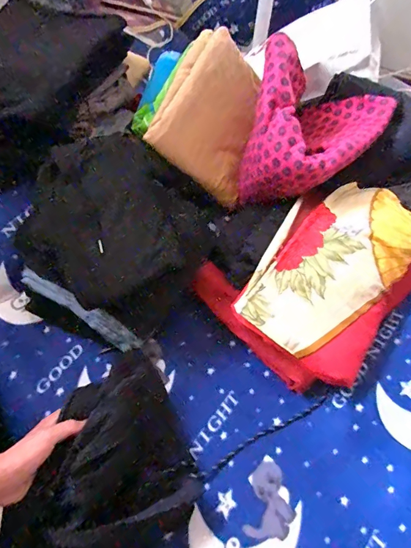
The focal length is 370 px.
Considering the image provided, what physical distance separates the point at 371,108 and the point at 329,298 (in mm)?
416

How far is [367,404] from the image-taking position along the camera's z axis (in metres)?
0.627

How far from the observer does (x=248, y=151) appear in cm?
69.7

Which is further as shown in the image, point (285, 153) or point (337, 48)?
point (337, 48)

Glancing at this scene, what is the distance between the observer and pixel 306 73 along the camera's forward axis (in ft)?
2.640

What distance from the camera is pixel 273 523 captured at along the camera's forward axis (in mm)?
530

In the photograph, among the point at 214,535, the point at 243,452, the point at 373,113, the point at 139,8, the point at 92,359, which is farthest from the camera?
the point at 139,8

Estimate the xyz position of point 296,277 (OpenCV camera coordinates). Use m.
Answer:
(0.152, 0.006, 0.619)

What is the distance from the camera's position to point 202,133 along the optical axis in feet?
2.444

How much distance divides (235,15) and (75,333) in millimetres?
1191

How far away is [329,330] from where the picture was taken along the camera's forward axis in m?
0.608

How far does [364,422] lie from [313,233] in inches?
12.77

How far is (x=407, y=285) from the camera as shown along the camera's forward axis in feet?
2.432

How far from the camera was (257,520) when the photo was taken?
1.745 feet

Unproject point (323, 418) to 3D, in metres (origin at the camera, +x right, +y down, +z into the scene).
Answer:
(0.194, 0.239, 0.616)

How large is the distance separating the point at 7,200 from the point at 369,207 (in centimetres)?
70.4

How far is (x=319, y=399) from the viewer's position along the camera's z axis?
0.634m

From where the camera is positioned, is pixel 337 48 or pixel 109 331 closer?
pixel 109 331

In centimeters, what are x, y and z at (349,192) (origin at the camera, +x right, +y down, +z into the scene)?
(28.8, -16.3, 74.7)

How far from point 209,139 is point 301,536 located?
69.5cm

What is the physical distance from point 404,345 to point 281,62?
1.845ft

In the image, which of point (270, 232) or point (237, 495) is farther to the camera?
point (270, 232)

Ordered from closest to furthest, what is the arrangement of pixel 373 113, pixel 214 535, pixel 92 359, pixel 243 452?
1. pixel 214 535
2. pixel 243 452
3. pixel 92 359
4. pixel 373 113
